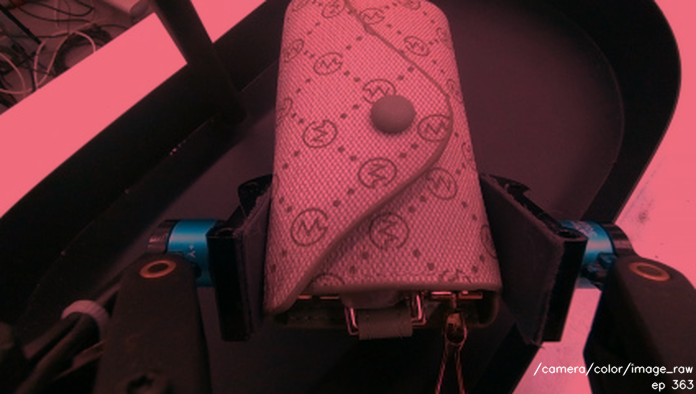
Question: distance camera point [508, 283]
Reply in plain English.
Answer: Roughly 7.5 cm.

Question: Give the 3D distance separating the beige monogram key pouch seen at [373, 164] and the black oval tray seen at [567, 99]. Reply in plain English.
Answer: Somewhere around 12.3 cm.

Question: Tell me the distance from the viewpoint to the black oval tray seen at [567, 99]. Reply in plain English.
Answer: Its depth is about 15.0 cm.

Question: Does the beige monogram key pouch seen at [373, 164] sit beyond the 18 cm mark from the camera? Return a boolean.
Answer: False

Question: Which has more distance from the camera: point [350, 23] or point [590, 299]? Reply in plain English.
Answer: Point [590, 299] is the farther one.

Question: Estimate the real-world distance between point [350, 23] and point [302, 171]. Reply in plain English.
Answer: Best guess: 4.3 cm.

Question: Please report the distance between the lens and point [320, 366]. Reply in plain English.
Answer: Depth: 11.6 cm.

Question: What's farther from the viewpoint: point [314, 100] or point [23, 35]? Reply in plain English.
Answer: That's point [23, 35].

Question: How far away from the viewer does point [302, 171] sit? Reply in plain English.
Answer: Maybe 7.3 cm.

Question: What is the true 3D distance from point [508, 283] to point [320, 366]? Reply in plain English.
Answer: Just about 7.0 cm.

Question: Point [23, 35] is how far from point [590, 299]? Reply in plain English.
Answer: My estimate is 150.8 cm.

